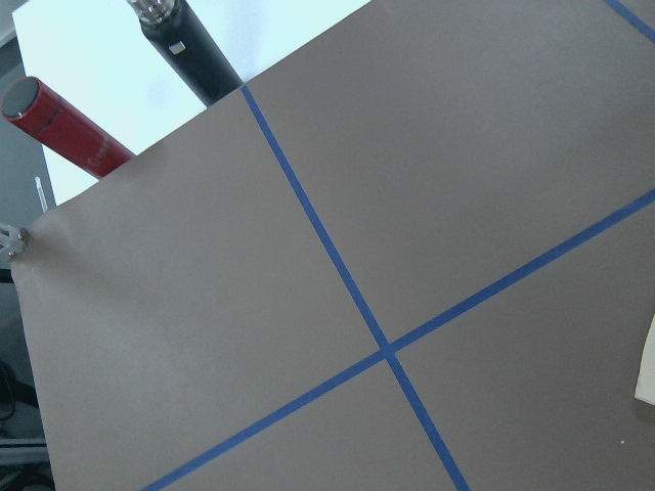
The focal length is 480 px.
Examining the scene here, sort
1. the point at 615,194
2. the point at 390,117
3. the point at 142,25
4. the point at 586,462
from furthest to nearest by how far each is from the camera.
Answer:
1. the point at 142,25
2. the point at 390,117
3. the point at 615,194
4. the point at 586,462

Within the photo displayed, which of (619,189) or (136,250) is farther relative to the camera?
(136,250)

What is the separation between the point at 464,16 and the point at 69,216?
0.579 metres

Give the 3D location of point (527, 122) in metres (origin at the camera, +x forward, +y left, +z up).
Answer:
(0.505, -0.212, 0.134)

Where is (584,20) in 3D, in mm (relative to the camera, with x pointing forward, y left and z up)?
(524, -284, 252)

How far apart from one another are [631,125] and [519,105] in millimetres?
109

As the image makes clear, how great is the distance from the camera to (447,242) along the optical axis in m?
0.487

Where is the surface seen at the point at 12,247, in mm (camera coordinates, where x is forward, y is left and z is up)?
(648, 431, 2)

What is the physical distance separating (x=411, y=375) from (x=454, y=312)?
0.242 feet

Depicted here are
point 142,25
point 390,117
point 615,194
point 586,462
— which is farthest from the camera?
point 142,25

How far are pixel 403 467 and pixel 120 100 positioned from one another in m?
0.774

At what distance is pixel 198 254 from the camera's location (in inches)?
22.57

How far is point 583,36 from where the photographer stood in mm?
519

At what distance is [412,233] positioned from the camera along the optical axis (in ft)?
1.644

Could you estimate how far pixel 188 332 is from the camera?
0.540 meters

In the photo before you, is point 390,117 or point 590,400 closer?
point 590,400

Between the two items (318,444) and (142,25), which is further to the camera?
(142,25)

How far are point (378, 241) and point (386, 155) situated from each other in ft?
0.343

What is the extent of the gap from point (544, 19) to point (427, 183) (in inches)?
9.31

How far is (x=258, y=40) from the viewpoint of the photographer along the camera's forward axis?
2.659ft

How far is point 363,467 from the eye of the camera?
1.437 ft

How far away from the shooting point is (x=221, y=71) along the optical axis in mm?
688

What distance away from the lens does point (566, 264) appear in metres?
0.446
